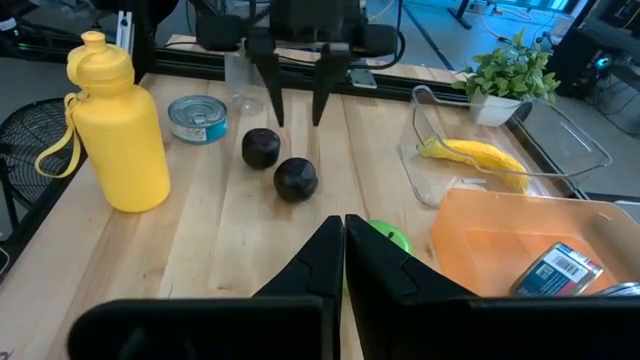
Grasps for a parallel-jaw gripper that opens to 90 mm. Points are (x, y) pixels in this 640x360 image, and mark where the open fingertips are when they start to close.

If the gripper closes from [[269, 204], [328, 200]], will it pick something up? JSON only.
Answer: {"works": false, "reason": "slips"}

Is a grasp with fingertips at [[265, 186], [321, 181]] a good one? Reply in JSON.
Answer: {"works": true}

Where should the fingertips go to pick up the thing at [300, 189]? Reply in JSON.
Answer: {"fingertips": [[265, 181], [324, 190]]}

